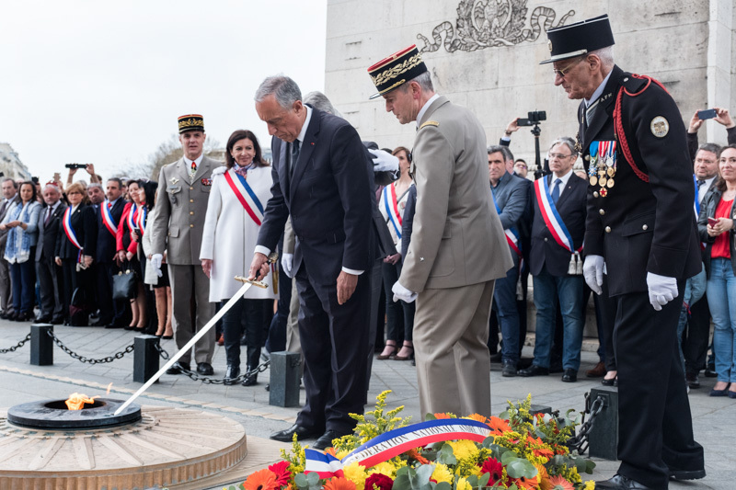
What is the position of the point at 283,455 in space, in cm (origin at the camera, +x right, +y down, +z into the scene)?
(-24, 60, 241)

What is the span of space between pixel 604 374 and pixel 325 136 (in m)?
3.92

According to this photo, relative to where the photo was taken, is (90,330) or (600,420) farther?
(90,330)

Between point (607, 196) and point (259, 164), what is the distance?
3.83 meters

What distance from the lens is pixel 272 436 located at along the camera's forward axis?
14.8 feet

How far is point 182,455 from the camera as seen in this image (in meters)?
3.43

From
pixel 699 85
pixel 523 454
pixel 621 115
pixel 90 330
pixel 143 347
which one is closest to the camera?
pixel 523 454

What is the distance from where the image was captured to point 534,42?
32.8 ft

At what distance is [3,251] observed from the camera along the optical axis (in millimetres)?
13102

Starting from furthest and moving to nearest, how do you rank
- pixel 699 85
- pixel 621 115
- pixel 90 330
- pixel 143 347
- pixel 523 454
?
pixel 90 330
pixel 699 85
pixel 143 347
pixel 621 115
pixel 523 454

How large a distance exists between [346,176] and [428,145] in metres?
0.68

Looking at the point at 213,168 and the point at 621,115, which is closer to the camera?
the point at 621,115

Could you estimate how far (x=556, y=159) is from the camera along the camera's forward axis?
732cm

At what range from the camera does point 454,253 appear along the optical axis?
13.0ft

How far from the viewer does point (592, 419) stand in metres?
4.09

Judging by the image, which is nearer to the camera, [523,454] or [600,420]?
[523,454]

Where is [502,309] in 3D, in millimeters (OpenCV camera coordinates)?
(1216, 581, 7621)

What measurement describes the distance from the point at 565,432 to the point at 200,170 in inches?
179

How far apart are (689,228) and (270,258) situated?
247 centimetres

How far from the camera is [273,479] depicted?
2.29 meters

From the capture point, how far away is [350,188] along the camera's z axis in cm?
447

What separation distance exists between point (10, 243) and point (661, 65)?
941 cm

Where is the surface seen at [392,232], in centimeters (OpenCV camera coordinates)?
(25, -13, 852)
